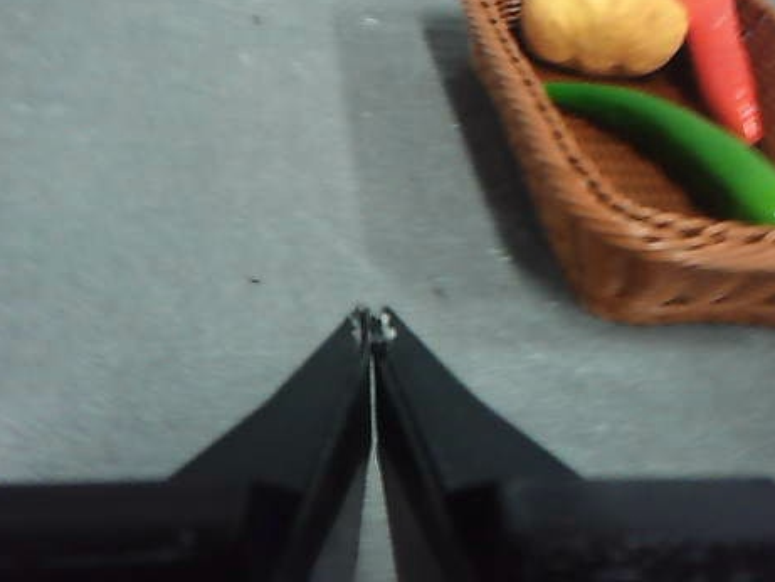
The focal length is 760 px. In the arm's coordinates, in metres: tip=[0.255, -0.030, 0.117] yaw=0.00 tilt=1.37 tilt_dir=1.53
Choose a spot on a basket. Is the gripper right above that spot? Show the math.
Basket: at (627, 264)
Going straight down, the gripper lands: below the image
Offset right in the image ≈ 0.100 m
Offset up in the image ≈ 0.111 m
Image right, in the arm's axes = (cos(yaw), sin(yaw)) = (cos(0.00), sin(0.00)) = (1.000, 0.000)
Image up, in the arm's axes = (-sin(yaw), cos(yaw)) = (0.000, 1.000)
Move = offset right × image right + offset up × image up = 0.100 × (1.000, 0.000) + 0.111 × (0.000, 1.000) = (0.100, 0.111) m
New position = tip + move = (0.255, -0.030) + (0.100, 0.111) = (0.355, 0.081) m
Distance to move = √(0.100² + 0.111²) = 0.149 m
Lined up (within 0.02 m)? 0.149 ≥ 0.02, so no
